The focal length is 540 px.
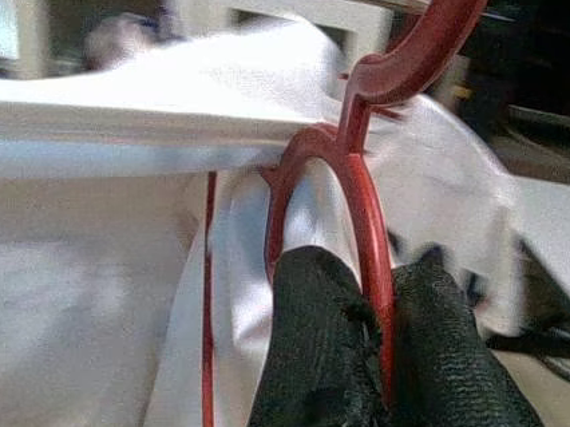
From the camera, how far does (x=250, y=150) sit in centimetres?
14.6

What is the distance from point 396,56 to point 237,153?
69 millimetres

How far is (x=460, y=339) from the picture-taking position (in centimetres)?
6.7

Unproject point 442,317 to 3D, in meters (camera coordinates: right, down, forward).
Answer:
(0.021, 0.014, 0.071)

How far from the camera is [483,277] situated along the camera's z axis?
546 mm

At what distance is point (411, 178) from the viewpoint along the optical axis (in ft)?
1.917

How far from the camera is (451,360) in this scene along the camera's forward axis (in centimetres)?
6.3

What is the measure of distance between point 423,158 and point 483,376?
0.533m

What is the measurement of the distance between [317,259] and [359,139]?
27 mm

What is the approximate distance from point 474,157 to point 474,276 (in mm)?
125

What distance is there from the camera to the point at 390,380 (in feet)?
0.223

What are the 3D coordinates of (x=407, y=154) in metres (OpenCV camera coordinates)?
(0.134, -0.064, 0.582)

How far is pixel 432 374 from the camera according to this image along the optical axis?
0.062 meters

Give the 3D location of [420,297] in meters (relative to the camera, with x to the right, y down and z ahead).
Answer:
(0.020, 0.012, 0.076)

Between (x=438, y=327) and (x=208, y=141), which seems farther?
(x=208, y=141)

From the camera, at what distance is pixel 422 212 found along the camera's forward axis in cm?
58.4

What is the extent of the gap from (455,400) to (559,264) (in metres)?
0.500

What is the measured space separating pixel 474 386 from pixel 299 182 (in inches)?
3.38

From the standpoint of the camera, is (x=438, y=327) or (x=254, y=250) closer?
(x=438, y=327)

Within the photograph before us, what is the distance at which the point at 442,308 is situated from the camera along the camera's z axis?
7.3 centimetres
